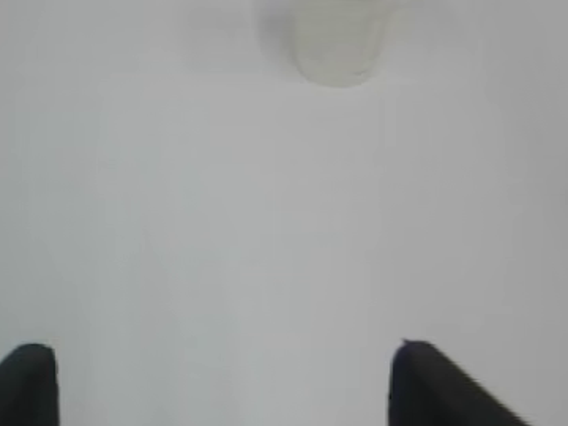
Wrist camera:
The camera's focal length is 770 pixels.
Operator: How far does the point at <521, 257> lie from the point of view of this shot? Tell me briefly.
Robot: About 42.5 cm from the camera.
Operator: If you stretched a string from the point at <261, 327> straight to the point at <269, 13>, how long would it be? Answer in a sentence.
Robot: My estimate is 24.2 cm.
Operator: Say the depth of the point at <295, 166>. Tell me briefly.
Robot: Roughly 45.4 cm from the viewpoint.
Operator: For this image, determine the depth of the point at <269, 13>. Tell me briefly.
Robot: Depth: 53.3 cm.
